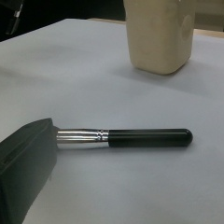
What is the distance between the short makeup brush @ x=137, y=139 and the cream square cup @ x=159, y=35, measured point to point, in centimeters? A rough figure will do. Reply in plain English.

The straight-line distance between the short makeup brush @ x=137, y=139 and the cream square cup @ x=159, y=35 is 15 centimeters.

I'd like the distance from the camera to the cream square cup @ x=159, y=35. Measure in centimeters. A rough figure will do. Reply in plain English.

The distance between the lens and the cream square cup @ x=159, y=35 is 26 centimeters.

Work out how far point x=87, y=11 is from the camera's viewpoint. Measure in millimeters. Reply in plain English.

The camera sees point x=87, y=11 at a depth of 1171 millimeters.

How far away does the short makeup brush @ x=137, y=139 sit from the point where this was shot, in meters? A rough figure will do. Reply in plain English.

From the viewpoint of this photo, the short makeup brush @ x=137, y=139 is 0.19 meters away.

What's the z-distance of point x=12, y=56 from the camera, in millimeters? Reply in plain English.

Measured from the camera, point x=12, y=56 is 458 millimeters away.

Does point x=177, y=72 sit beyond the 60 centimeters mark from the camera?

no

